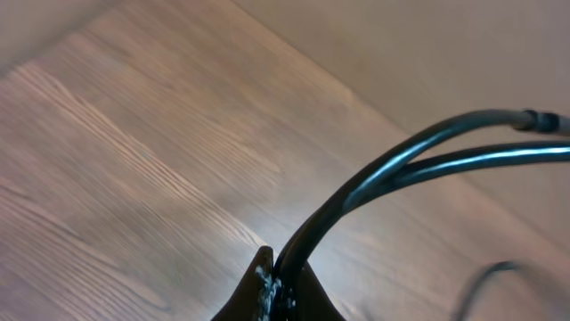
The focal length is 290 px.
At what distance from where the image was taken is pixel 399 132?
640 millimetres

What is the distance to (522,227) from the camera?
63.2cm

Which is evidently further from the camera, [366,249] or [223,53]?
[223,53]

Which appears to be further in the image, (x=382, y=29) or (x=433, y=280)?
(x=433, y=280)

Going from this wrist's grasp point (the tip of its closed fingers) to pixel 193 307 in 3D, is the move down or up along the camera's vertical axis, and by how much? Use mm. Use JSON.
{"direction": "down", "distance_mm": 187}

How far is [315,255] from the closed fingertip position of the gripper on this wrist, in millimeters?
434

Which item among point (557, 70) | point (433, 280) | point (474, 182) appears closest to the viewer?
point (557, 70)

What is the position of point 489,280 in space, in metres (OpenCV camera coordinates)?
(0.404, 0.237, 0.569)

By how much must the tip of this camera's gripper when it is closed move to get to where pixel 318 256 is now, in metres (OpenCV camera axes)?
(0.057, 0.132, 0.411)

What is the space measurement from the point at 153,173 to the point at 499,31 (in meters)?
0.568

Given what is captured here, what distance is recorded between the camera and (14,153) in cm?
44.4

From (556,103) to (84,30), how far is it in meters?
0.814

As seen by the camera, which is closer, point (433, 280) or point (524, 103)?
point (524, 103)

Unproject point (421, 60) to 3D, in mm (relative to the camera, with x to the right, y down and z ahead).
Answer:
(236, -176, 501)

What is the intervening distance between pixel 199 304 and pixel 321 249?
0.217m

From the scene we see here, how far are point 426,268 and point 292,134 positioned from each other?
363 millimetres

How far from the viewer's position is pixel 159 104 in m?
0.529

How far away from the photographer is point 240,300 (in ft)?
0.201

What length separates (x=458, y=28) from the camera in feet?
1.408

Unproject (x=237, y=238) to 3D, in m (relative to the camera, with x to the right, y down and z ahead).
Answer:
(-0.082, 0.129, 0.484)

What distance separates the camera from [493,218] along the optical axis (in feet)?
2.039

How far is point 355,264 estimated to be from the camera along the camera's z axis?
518mm

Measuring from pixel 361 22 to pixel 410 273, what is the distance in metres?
0.467

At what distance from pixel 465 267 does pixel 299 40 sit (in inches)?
22.68

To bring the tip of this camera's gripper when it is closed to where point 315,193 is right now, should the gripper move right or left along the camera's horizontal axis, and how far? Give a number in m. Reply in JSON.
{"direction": "right", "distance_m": 0.056}

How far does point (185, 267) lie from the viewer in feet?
1.477

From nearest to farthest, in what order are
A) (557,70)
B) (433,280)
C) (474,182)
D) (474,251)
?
(557,70), (433,280), (474,251), (474,182)
